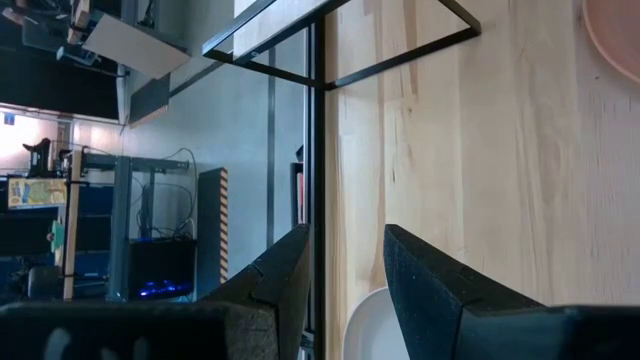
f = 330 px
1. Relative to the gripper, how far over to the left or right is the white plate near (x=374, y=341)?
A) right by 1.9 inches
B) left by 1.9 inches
A
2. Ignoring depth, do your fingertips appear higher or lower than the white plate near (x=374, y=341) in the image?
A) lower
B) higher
B
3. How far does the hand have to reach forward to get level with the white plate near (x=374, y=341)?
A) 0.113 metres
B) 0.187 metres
B
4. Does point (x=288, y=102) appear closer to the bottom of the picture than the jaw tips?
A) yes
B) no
B
